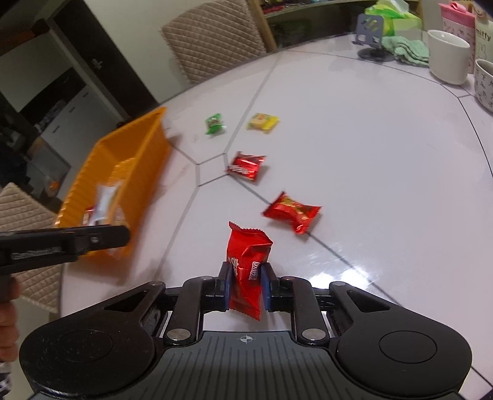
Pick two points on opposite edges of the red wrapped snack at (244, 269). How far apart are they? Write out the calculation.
Actual size ~ 5.4 cm
Endpoints: (237, 311), (251, 228)
Apparent size = sqrt((251 - 237)**2 + (311 - 228)**2) = 84 px
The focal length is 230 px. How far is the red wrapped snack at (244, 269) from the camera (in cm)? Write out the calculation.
Distance from the camera = focal length * actual size / apparent size = 230 * 5.4 / 84 = 14.8 cm
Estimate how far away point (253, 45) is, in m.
0.898
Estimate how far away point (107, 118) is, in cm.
242.7
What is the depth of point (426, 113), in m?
0.226
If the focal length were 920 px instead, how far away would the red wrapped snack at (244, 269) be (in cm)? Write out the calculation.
Distance from the camera = focal length * actual size / apparent size = 920 * 5.4 / 84 = 59.1 cm
